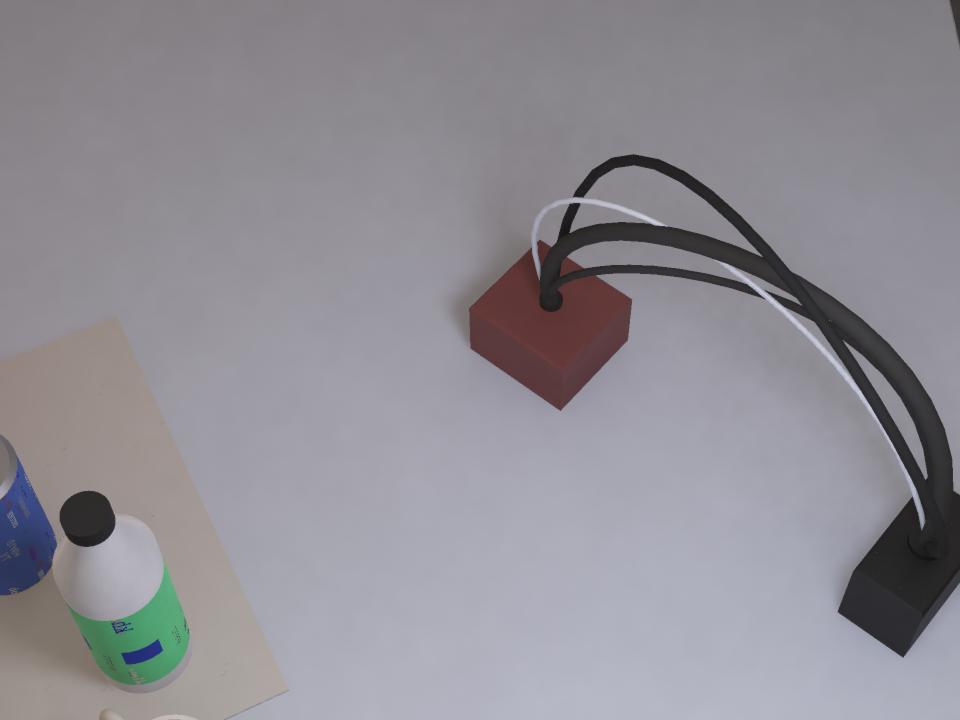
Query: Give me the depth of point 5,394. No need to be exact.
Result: About 125 cm.
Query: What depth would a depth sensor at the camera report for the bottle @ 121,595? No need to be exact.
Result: About 100 cm.
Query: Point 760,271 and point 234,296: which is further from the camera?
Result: Point 234,296.
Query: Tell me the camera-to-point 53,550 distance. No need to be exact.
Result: About 116 cm.
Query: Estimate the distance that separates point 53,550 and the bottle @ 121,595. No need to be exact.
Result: About 18 cm.
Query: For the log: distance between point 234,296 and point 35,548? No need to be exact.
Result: About 26 cm.
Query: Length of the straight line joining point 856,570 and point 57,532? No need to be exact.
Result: About 55 cm.
